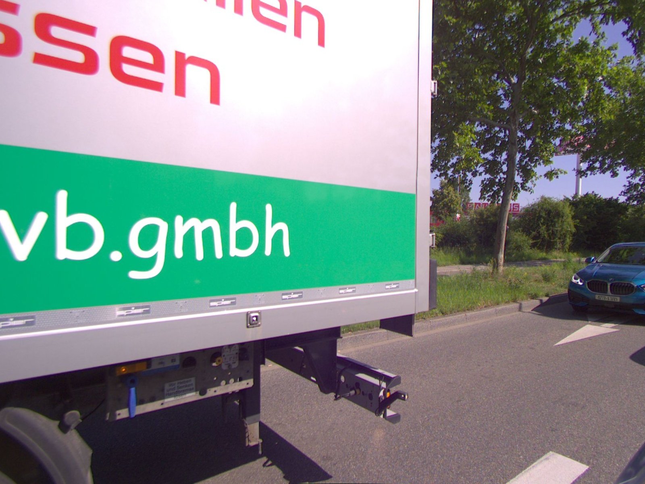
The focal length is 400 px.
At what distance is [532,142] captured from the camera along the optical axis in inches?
478

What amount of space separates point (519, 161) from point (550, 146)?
1415 millimetres

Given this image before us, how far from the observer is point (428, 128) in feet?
7.55

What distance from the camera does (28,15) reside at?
48.5 inches

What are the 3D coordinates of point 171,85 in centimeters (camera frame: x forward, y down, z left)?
(137, -51, 51)

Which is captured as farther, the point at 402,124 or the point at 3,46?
the point at 402,124

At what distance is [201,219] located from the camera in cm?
150

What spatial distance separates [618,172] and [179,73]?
27.9 metres

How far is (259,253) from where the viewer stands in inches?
77.8

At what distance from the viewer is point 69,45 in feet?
4.30

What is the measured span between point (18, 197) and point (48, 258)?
0.20m

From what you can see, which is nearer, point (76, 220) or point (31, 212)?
point (31, 212)

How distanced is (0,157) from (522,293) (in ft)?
30.3

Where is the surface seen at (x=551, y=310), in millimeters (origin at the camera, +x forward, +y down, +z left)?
(7992, 1355, -4708)

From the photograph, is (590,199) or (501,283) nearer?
(501,283)

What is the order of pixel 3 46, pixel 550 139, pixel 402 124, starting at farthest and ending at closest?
1. pixel 550 139
2. pixel 402 124
3. pixel 3 46

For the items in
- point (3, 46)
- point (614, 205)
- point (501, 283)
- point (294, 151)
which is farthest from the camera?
point (614, 205)

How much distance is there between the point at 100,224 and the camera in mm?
1251

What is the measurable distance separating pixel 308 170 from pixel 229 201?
1.18 feet

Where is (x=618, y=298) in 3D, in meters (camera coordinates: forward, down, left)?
(7.06, 1.00, -5.41)

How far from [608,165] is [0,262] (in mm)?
27110

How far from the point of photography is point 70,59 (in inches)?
46.4

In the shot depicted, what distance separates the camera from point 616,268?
7.43 m
